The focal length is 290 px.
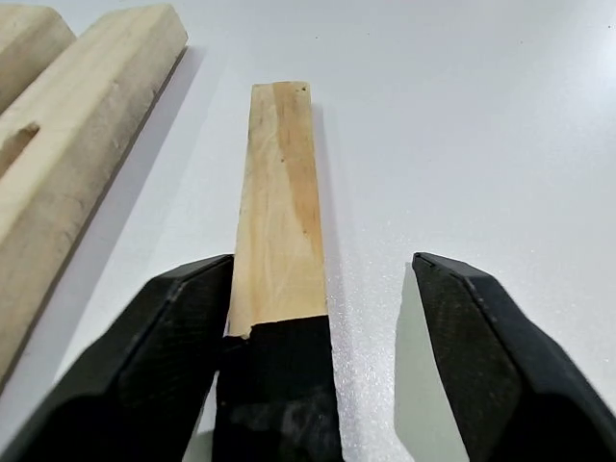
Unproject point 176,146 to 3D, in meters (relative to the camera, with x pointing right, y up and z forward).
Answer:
(-0.073, 0.050, 0.149)

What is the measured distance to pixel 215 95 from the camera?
17.0 centimetres

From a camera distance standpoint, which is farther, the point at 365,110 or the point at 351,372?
the point at 365,110

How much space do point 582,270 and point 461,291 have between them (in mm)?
75

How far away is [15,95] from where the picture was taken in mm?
146

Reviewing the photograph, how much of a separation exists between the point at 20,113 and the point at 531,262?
21.9 centimetres

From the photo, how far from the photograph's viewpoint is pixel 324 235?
120 mm

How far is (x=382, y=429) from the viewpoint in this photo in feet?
0.273

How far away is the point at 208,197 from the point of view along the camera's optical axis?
0.132 m

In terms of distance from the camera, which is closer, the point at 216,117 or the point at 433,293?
the point at 433,293

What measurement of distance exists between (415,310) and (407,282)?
1.1 cm

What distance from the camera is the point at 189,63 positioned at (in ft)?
0.619

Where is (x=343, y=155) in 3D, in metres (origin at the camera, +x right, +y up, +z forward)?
(0.011, 0.044, 0.141)

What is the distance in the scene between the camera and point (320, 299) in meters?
0.080

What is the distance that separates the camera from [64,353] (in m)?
0.098

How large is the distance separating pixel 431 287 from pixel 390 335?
23 mm
